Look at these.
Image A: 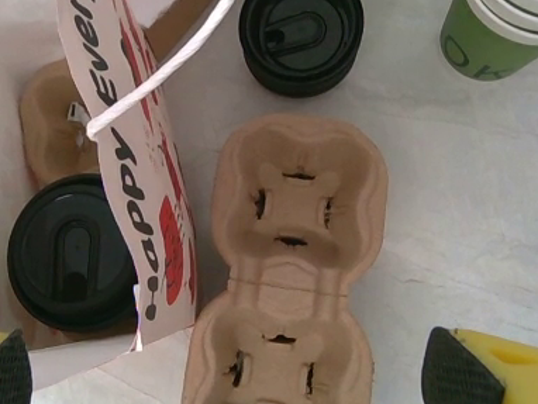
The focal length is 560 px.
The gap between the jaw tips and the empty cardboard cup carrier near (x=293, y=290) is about 24.1cm.
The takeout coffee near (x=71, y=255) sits 23.5cm from the gripper's fingertips.
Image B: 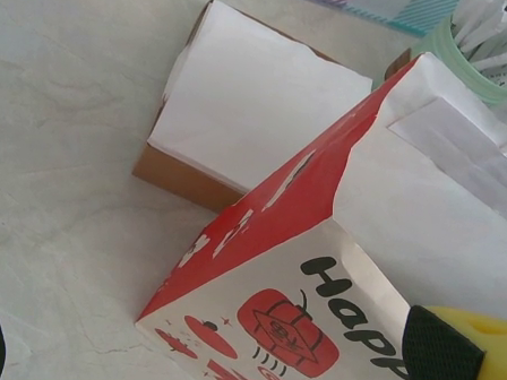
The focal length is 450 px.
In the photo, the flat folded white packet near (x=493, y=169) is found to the right of the gripper.
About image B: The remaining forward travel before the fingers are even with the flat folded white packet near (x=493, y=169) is 12.5cm.
